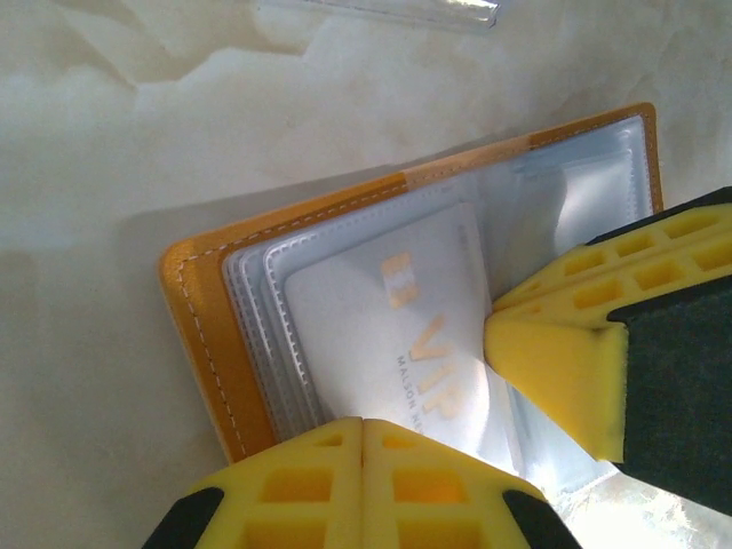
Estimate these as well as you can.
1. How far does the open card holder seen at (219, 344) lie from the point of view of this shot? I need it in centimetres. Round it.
9 cm
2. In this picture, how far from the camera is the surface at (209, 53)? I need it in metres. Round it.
0.08 m
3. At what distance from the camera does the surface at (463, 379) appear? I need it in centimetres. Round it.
11 cm
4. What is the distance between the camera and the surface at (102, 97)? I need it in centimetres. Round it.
8 cm
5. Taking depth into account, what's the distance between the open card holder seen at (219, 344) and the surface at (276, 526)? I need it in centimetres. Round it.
4 cm
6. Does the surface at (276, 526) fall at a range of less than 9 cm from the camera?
Yes
